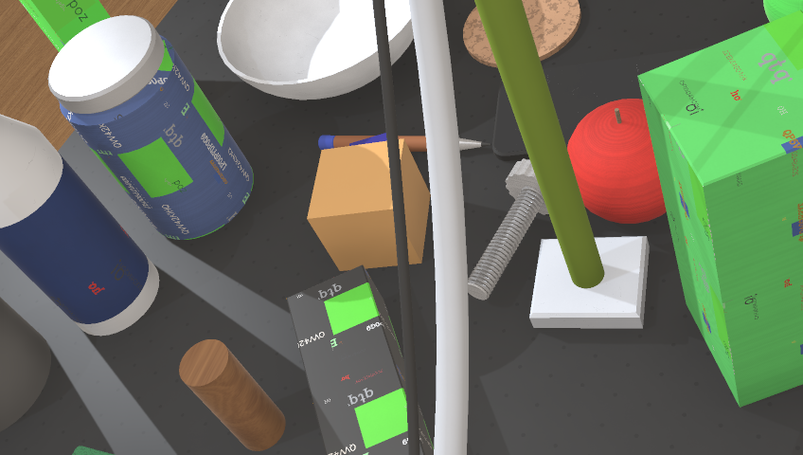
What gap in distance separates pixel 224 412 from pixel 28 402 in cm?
18.5

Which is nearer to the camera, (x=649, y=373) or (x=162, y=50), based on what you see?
(x=649, y=373)

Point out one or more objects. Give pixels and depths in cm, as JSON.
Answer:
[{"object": "jar", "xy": [151, 126], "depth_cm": 65.7}, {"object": "bowl", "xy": [309, 44], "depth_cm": 82.9}]

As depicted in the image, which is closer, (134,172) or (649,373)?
(649,373)

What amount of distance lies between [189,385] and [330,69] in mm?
320

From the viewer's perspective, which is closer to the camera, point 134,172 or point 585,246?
point 585,246

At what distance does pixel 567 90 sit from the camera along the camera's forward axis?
0.703 meters

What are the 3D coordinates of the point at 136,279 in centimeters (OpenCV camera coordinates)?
(-17.6, 3.4, 70.1)

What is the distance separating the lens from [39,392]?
0.699 metres

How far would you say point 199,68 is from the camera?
86.3 cm

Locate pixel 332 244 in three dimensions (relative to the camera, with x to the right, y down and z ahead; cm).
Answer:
(-4.3, 1.0, 65.8)

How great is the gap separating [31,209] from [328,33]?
0.298 m

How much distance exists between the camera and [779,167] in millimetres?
408

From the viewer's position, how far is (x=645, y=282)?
0.596 m

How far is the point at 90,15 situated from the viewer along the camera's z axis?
29.03 inches

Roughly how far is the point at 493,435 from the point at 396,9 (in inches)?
14.60

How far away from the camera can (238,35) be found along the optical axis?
31.86 inches

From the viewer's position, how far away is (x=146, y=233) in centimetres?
76.2
